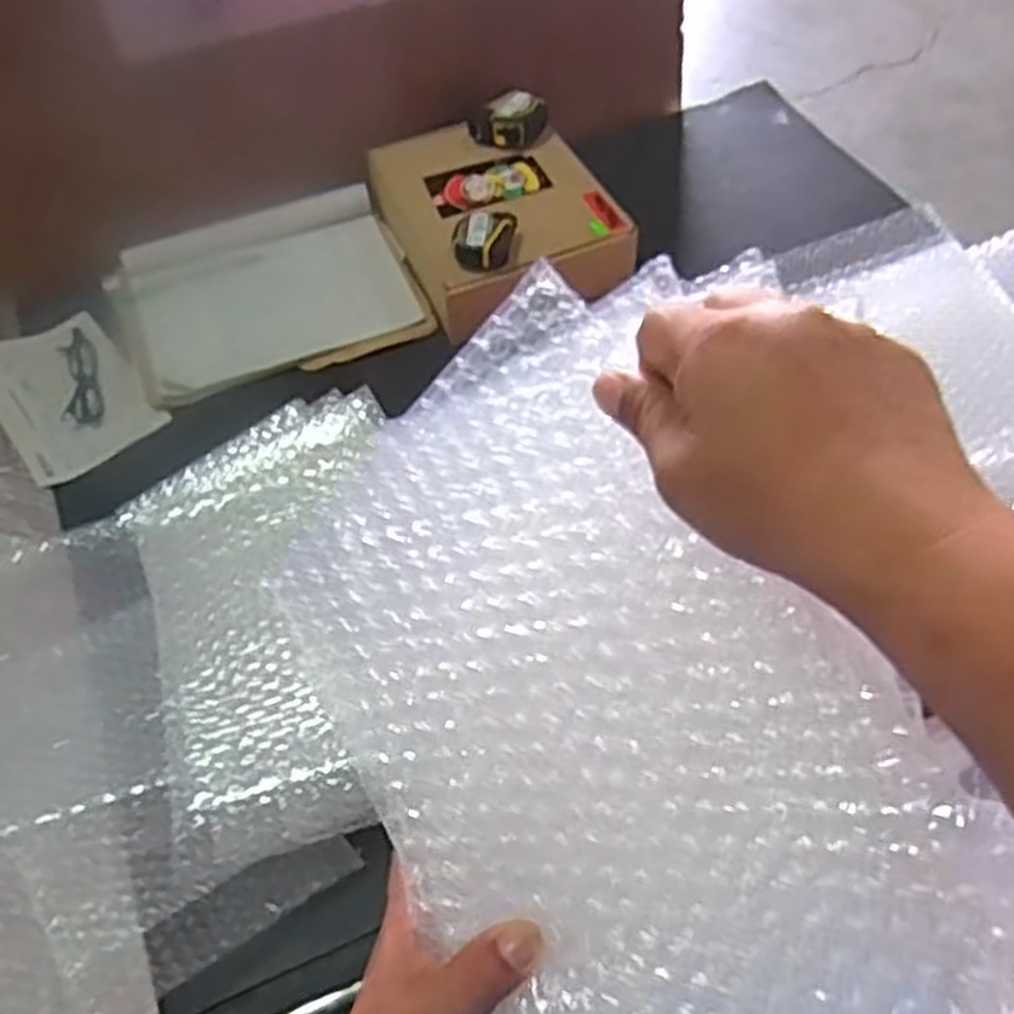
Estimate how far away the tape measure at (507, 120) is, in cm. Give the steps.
Edges: (467, 120), (549, 120)
True size ≈ 9.0 cm
Size in the image = 549 − 467 = 82 px
Focal length ≈ 940 px
Distance from the camera = focal length × true size ÷ size in the image = 940 × 9.0 ÷ 82 = 103.2 cm
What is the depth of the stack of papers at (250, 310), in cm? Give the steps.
Edges: (124, 337), (401, 258)
True size ≈ 30.5 cm
Size in the image = √((401 − 124)² + (337 − 258)²) = 288 px
Distance from the camera = focal length × true size ÷ size in the image = 940 × 30.5 ÷ 288 = 99.5 cm
